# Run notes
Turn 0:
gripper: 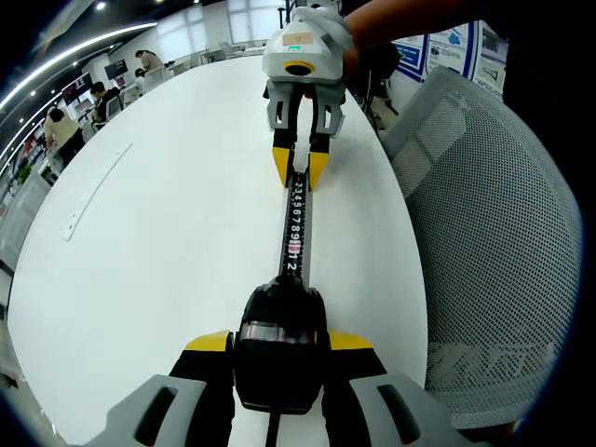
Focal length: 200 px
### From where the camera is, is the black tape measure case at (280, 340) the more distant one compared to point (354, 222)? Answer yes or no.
No

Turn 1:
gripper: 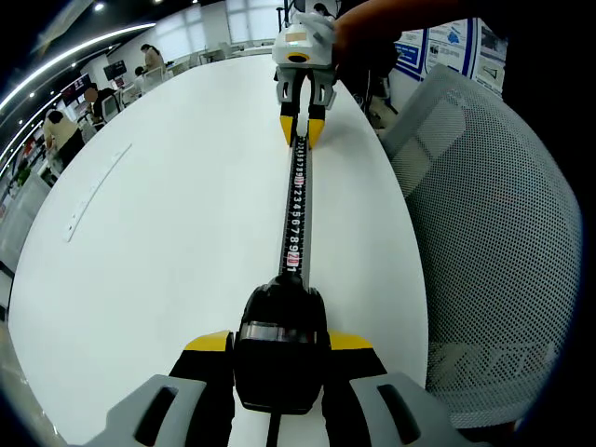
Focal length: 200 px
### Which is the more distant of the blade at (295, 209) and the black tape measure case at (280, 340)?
The blade

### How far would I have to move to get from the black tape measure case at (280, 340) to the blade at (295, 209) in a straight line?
0.162m

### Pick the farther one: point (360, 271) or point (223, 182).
Point (223, 182)

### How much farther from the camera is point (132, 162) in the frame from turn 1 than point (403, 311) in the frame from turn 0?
0.162m

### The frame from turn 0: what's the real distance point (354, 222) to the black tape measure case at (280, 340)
0.169m

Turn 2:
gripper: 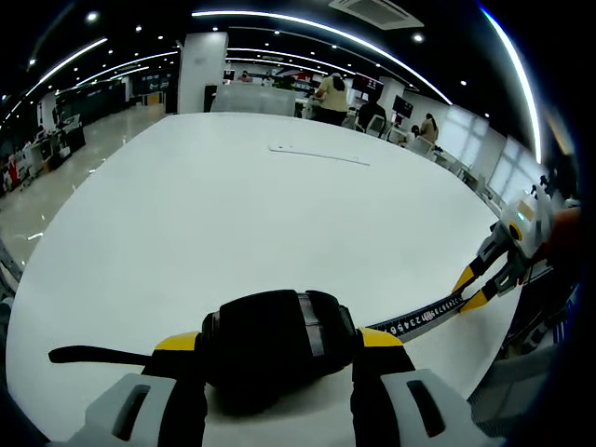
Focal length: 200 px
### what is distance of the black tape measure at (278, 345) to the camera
0.067m

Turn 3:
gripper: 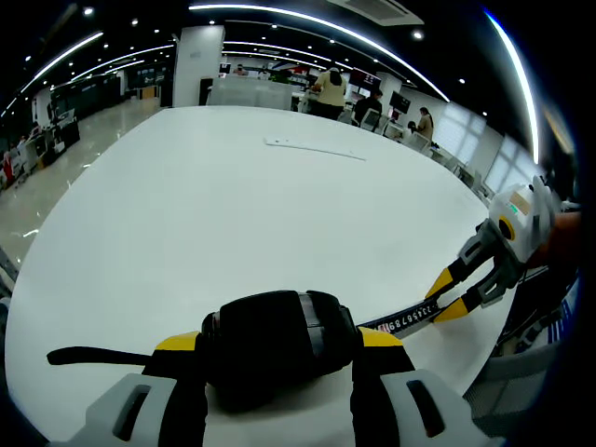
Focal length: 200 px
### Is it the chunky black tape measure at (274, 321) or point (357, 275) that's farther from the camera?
Point (357, 275)

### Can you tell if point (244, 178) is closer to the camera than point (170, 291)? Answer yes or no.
No

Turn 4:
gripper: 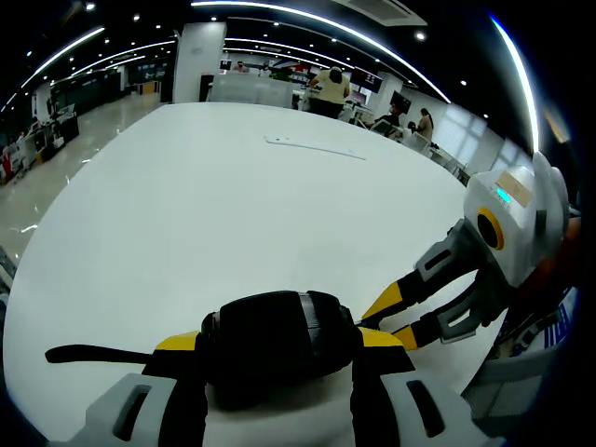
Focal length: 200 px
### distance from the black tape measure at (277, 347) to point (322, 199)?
0.264m

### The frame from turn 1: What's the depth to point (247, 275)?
0.186m

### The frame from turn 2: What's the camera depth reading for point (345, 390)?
0.117m

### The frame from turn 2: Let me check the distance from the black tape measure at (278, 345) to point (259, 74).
6.775m

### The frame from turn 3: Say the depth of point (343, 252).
0.230m

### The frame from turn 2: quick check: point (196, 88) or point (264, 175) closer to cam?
Point (264, 175)

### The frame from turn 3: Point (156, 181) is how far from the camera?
0.259m

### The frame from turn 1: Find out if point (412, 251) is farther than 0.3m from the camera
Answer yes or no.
No

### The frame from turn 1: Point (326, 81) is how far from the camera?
0.212m

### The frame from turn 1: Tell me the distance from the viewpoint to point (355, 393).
0.049m

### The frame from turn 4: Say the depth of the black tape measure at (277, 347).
0.068m

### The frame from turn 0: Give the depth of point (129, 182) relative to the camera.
0.282m

